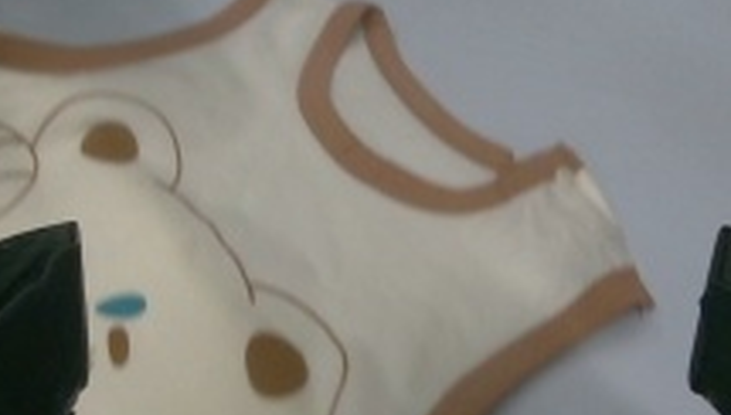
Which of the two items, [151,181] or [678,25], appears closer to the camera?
[151,181]

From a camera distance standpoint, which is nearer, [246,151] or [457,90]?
[246,151]

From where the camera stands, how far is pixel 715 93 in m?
0.311

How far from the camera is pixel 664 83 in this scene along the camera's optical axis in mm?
314

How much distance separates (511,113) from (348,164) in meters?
0.071

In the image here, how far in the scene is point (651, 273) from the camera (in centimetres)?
25.4

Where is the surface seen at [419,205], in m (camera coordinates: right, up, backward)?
(0.019, 0.000, -0.268)

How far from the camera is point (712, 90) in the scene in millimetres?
312

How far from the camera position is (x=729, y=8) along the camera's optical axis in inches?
13.67

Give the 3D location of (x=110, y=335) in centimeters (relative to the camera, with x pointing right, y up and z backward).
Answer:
(-8.1, -4.0, -22.8)

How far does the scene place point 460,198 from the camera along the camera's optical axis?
0.271 meters

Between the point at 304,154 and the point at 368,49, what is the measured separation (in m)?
0.068

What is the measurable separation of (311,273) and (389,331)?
34 millimetres

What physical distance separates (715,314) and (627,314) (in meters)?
0.158

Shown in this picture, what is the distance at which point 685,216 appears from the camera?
26.9 centimetres

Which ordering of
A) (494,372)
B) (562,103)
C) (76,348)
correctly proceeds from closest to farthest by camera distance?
1. (76,348)
2. (494,372)
3. (562,103)

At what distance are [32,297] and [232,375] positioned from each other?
154 mm

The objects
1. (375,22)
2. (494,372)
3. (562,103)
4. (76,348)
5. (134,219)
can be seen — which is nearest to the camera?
(76,348)

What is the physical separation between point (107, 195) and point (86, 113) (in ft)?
0.145

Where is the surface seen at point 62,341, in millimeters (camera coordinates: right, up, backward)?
(-34, -15, -82)

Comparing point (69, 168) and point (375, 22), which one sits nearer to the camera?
point (69, 168)

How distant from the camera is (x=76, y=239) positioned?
8.7cm

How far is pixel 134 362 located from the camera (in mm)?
224
